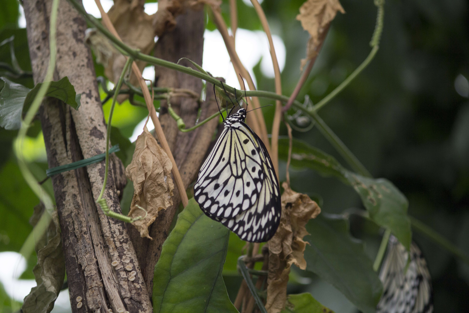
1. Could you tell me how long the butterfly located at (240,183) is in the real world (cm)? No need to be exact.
About 7 centimeters
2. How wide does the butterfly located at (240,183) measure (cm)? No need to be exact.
About 4 centimeters
